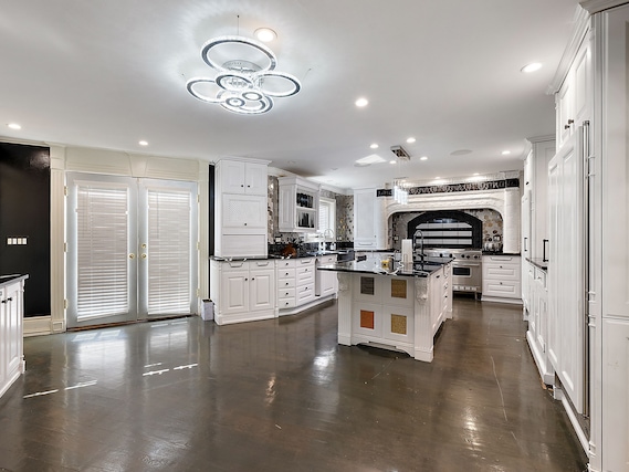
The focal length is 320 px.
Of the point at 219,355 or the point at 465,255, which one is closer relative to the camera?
the point at 219,355

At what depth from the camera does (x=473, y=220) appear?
7316 millimetres

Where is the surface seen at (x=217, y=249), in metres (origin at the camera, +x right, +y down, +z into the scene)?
(-1.61, 0.22, 5.19)

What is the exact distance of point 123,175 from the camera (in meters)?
4.66

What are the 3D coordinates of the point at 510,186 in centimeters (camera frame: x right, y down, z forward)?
(383, -98, 646)

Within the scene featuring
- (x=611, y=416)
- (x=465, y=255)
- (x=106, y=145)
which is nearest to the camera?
(x=611, y=416)

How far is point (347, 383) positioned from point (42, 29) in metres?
3.38

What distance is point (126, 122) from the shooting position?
137 inches

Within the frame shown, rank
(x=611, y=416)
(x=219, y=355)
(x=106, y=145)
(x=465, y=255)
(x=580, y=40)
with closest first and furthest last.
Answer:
1. (x=611, y=416)
2. (x=580, y=40)
3. (x=219, y=355)
4. (x=106, y=145)
5. (x=465, y=255)

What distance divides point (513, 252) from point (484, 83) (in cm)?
462

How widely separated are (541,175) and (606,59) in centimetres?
297

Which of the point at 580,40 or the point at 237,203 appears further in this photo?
the point at 237,203

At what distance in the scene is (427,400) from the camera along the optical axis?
2544mm

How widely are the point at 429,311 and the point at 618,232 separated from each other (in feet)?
6.18

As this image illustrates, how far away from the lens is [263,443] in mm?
1973

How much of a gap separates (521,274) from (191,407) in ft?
20.0

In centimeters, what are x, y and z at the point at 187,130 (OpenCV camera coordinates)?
(-155, -128, 382)

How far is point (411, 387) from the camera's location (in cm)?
277

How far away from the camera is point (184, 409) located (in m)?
2.36

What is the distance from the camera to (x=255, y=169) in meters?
5.36

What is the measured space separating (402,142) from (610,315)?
10.5ft

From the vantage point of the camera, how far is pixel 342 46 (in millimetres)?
2192
